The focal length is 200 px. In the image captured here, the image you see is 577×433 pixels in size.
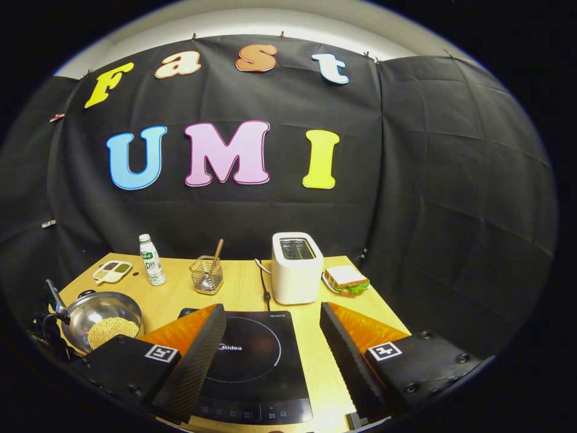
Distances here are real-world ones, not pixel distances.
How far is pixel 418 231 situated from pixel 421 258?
14.6 cm

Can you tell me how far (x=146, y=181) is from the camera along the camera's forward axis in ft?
2.298

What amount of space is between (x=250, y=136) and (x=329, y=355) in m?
0.902

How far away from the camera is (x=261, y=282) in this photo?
0.615 m

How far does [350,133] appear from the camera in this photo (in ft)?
2.781

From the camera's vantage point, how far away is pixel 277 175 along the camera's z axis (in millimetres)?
836

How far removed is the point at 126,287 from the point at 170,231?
39.9cm

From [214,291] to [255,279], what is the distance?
156 mm

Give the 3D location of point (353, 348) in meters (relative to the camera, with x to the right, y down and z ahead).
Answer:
(0.035, 0.075, 0.072)

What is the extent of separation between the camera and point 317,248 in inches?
21.12

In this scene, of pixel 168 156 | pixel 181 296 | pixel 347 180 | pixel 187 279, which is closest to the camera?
pixel 181 296

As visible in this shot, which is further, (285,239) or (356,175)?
(356,175)

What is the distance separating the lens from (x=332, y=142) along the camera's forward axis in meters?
0.844

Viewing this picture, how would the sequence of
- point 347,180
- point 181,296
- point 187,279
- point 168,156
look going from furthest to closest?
point 347,180
point 168,156
point 187,279
point 181,296

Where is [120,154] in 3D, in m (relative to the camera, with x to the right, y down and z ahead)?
(-0.783, -0.349, 0.599)

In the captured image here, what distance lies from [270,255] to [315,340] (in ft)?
1.989

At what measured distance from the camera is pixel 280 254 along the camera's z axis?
497 millimetres

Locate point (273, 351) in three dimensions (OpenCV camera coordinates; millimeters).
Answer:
(-22, 292, 281)

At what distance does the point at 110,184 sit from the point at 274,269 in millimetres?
909

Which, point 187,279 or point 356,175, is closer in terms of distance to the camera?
point 187,279

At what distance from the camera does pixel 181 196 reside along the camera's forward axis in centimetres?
76.8

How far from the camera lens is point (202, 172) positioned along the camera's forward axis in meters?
0.762

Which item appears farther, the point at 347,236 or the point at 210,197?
the point at 347,236
